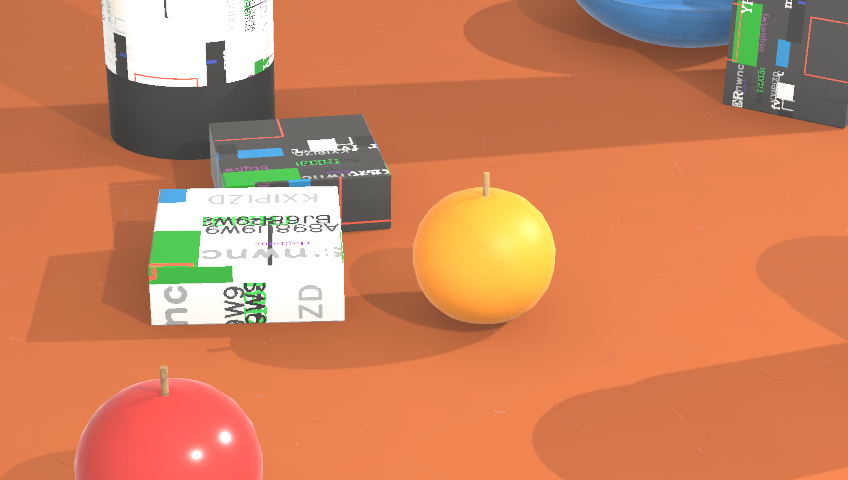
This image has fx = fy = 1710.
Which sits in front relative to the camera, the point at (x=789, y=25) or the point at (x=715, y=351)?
the point at (x=715, y=351)
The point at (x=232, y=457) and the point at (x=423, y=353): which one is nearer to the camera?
the point at (x=232, y=457)
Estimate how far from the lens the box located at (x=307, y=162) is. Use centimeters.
80.4 centimeters
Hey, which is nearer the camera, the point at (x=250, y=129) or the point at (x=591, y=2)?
the point at (x=250, y=129)
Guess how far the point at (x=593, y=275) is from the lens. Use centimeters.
76.6 centimeters
